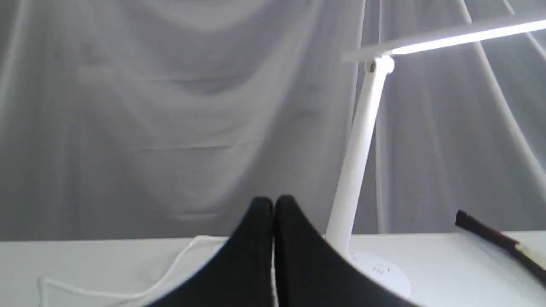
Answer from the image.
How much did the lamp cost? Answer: Can't tell from the photo.
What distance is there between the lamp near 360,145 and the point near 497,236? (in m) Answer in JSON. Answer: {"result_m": 0.37}
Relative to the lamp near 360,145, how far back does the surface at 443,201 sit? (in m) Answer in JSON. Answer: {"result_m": 0.95}
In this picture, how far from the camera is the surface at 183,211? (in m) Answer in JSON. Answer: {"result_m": 1.48}
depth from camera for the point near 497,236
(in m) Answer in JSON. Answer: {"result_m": 0.66}
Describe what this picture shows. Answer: A white desk lamp with a lit bar stands on a white table with a pale cable and a dark stick-like object, in front of a grey curtain, with dark gripper fingers at the bottom.
